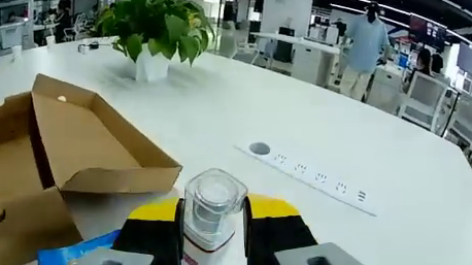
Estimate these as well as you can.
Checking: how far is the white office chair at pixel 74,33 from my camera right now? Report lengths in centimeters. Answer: Roughly 456.3 centimetres.
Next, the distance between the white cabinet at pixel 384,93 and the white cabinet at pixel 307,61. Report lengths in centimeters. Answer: Around 117.8 centimetres.
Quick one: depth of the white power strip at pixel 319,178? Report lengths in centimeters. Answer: It's roughly 32.0 centimetres from the lens.
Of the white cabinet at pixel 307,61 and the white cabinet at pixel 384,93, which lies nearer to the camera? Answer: The white cabinet at pixel 384,93, by the look of it.
